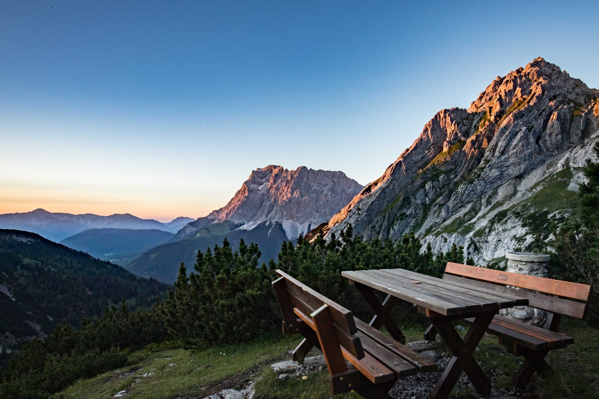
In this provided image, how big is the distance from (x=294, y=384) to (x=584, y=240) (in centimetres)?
741

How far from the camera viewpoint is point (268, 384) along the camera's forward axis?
4622 mm

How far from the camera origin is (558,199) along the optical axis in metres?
53.8

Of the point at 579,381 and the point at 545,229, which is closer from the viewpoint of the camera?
the point at 579,381

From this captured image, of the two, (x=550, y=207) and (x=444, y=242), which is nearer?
(x=550, y=207)

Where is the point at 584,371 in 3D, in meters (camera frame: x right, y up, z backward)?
(4.12, -2.50, -4.39)

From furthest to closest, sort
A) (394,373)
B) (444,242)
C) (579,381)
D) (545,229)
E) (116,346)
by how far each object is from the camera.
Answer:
(444,242) → (545,229) → (116,346) → (579,381) → (394,373)

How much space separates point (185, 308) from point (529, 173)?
8298 cm

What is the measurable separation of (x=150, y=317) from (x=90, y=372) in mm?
5108

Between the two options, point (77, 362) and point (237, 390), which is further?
point (77, 362)

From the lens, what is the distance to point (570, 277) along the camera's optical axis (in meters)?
7.45

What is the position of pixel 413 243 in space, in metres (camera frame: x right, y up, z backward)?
(3.35, -1.32, -9.50)

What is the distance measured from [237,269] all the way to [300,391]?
5586 millimetres

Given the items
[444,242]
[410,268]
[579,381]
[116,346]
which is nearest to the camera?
[579,381]

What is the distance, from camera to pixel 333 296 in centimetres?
799

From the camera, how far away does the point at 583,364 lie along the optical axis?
4.63m

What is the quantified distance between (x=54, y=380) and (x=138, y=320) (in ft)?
17.5

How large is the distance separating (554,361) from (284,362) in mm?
4197

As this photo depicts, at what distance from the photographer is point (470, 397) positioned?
3659 mm

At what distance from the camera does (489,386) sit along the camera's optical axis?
3.67 m

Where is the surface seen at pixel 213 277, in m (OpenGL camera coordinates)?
(-2.30, -2.17, -9.30)

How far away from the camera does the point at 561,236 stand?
7.59 meters

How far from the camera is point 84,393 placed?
7166 millimetres
